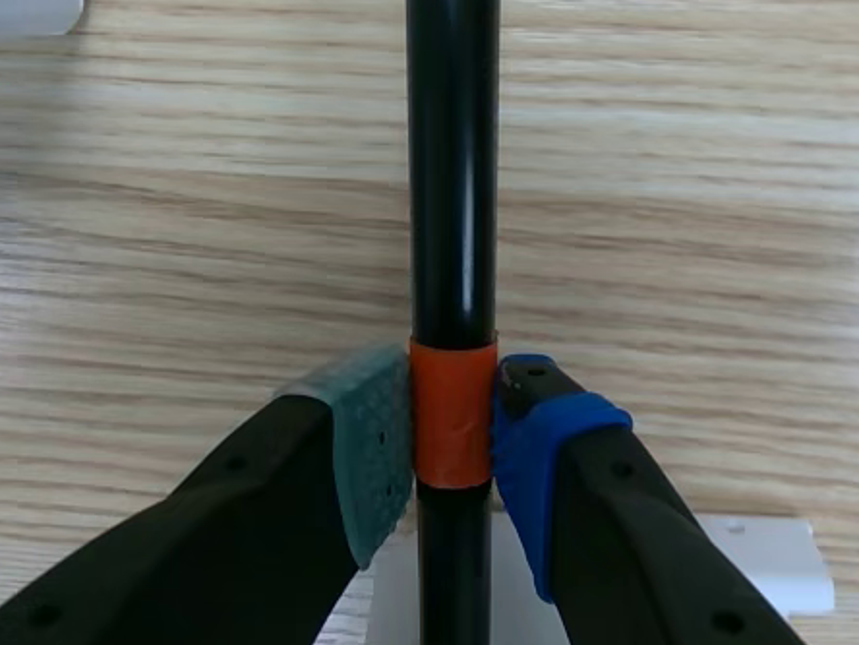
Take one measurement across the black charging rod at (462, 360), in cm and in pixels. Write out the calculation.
Physical span ≈ 1.2 cm
Endpoints: (411, 360), (494, 360)
Span in pixels = 494 - 411 = 83 px
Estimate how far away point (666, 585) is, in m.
0.067
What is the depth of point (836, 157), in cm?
12.6
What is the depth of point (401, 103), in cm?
12.3
